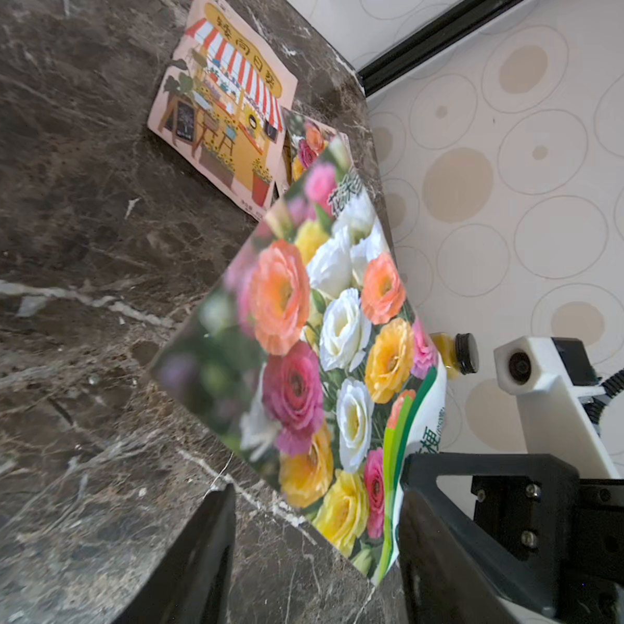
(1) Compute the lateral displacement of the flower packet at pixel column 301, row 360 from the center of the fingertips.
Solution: Something like 0.4 centimeters left.
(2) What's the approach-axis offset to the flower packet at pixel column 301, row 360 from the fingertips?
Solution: 3.5 centimeters.
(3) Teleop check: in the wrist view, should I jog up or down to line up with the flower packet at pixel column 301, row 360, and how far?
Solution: Go 2.1 centimeters up.
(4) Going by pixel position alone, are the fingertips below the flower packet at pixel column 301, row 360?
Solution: Yes.
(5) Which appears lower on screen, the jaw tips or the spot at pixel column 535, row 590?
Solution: In the picture, the spot at pixel column 535, row 590 appears lower than the jaw tips.
